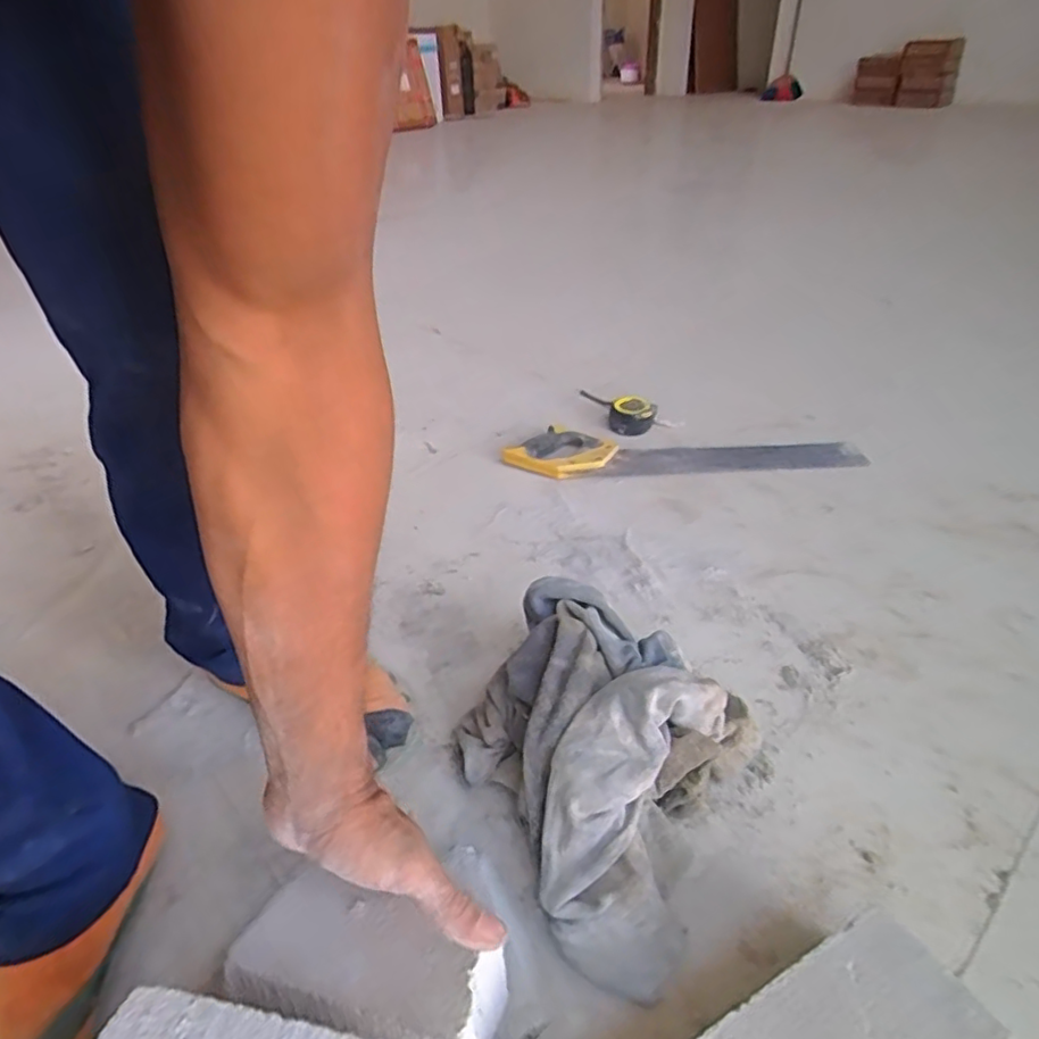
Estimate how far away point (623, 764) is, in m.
0.476
